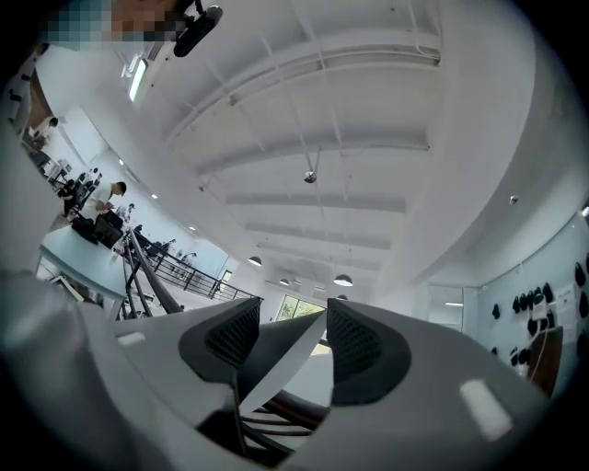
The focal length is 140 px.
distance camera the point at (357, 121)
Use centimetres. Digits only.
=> 173.2
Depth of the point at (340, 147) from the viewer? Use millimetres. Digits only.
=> 2087
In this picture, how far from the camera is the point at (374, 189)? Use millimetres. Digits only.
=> 2704
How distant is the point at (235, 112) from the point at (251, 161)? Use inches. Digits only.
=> 44.1
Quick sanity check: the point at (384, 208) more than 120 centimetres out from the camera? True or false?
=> True.
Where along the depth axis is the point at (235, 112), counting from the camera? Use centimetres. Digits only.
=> 211.3
